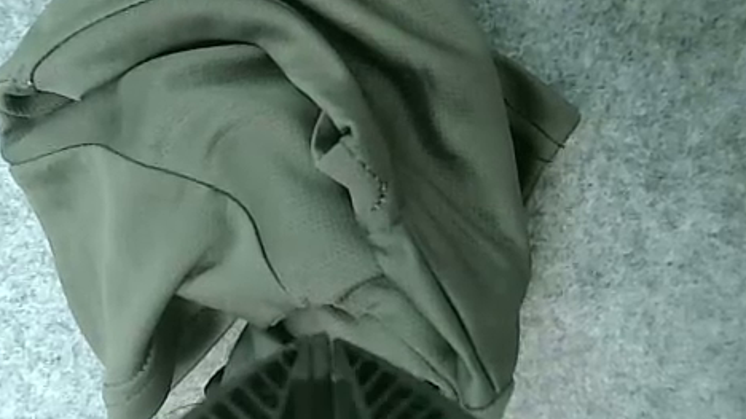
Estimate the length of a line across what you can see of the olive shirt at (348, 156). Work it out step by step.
Real size ≈ 17.0 cm
Endpoints: (58, 269), (541, 82)
Size in the image = √((541 − 58)² + (269 − 82)²) = 518 px
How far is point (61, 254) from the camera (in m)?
0.242
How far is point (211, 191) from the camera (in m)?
0.194
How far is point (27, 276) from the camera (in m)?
0.252
